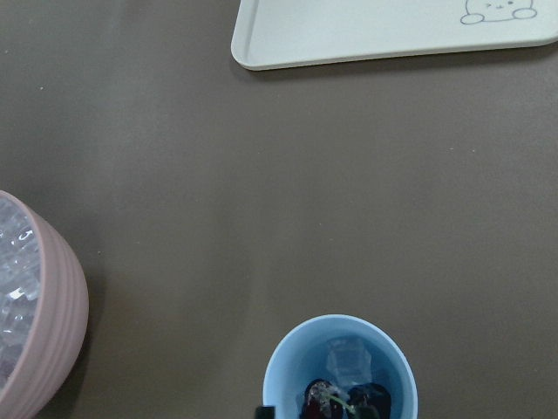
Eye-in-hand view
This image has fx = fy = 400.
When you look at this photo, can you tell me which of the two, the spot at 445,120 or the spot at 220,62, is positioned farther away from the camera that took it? The spot at 220,62.
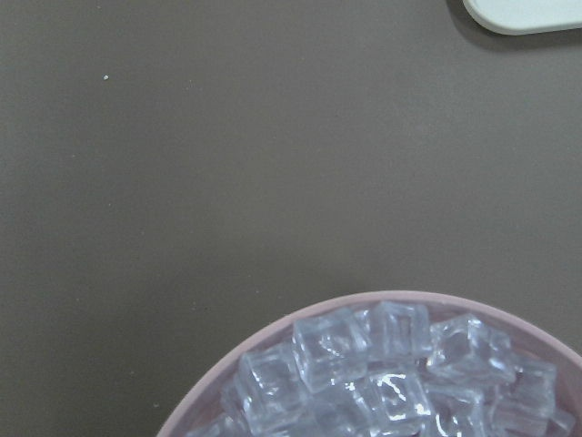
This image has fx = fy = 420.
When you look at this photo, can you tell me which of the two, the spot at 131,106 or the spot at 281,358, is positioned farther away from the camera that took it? The spot at 131,106.
